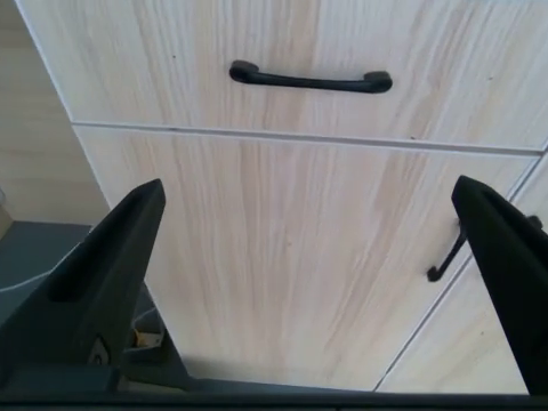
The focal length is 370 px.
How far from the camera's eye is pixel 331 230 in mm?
503

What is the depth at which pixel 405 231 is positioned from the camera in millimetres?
499

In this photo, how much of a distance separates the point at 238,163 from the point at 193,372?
72.2cm

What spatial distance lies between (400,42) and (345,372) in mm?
826

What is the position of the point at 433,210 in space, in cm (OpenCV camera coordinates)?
(20.0, 0.7, 46.5)

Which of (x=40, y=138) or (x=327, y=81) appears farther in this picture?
(x=40, y=138)

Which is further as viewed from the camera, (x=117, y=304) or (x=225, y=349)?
(x=225, y=349)

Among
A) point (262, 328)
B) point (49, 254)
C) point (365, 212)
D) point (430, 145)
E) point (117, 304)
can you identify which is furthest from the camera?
point (49, 254)

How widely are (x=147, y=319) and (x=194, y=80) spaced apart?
91.8 centimetres

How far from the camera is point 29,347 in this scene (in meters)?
0.066

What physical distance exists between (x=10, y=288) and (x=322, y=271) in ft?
3.422

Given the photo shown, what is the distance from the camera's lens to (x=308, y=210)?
47.3cm

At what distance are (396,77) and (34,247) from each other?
127.4 cm

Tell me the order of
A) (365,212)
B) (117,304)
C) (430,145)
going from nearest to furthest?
1. (117,304)
2. (430,145)
3. (365,212)

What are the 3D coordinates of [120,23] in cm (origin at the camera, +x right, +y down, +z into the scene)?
(-12.1, -14.4, 29.8)

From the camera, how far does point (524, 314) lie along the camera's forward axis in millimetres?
85

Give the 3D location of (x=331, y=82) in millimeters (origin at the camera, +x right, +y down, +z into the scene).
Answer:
(49, -104, 317)

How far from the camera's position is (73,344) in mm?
68

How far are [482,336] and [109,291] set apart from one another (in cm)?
76.1

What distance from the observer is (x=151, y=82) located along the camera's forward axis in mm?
338

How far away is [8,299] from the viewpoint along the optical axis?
112.5cm

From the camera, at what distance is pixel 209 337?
2.506 ft

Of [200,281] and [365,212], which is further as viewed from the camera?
[200,281]
